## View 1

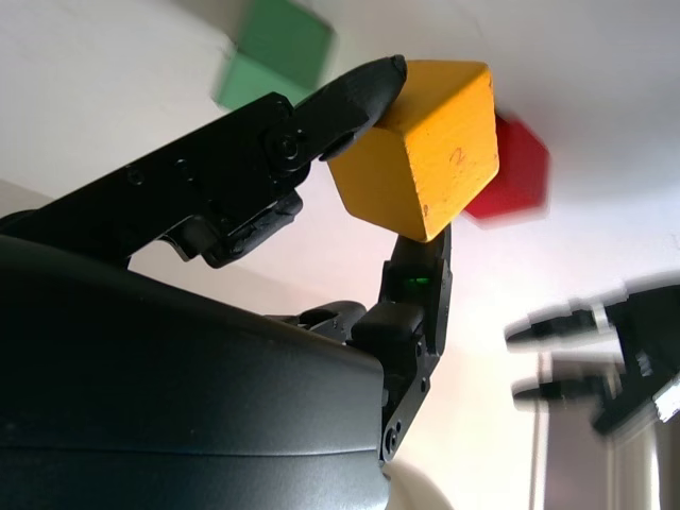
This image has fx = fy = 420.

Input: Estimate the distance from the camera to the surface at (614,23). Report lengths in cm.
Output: 19.3 cm
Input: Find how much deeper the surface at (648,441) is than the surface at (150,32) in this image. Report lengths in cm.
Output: 140.4 cm
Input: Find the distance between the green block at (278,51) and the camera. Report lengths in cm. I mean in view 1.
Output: 20.4 cm
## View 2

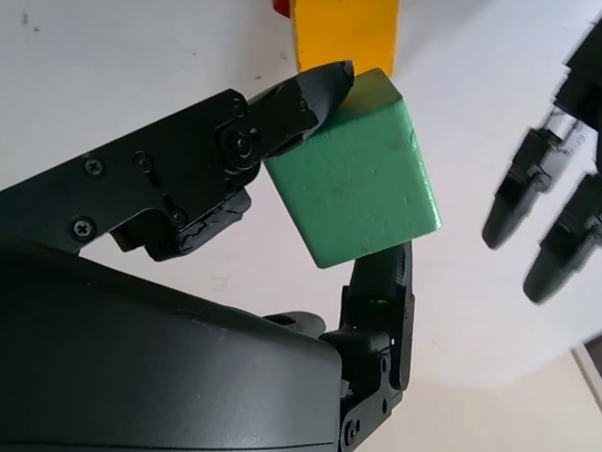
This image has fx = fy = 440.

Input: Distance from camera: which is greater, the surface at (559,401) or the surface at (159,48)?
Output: the surface at (559,401)
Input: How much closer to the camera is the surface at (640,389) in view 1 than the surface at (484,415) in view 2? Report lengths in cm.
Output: 59.4 cm
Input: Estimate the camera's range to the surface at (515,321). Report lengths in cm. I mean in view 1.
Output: 65.9 cm
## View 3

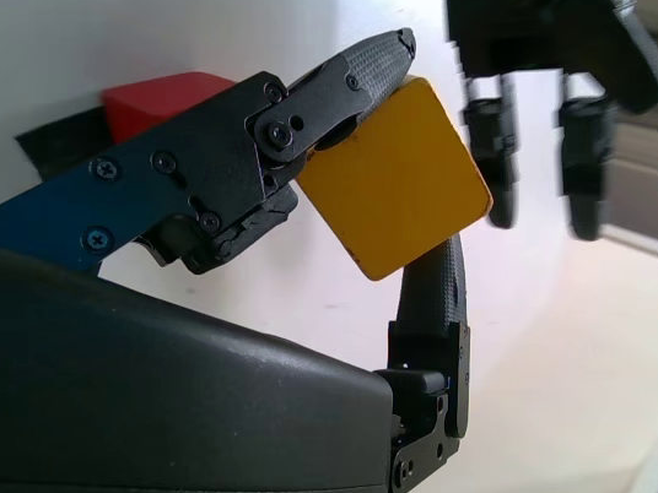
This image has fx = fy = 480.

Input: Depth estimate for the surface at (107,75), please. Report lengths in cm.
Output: 20.2 cm
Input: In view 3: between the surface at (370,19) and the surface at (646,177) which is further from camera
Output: the surface at (646,177)
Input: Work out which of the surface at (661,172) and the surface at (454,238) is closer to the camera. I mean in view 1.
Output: the surface at (661,172)
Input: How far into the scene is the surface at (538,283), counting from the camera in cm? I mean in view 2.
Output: 27.5 cm
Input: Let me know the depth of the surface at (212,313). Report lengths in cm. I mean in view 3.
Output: 29.4 cm
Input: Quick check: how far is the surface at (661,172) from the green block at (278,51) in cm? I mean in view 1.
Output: 26.0 cm
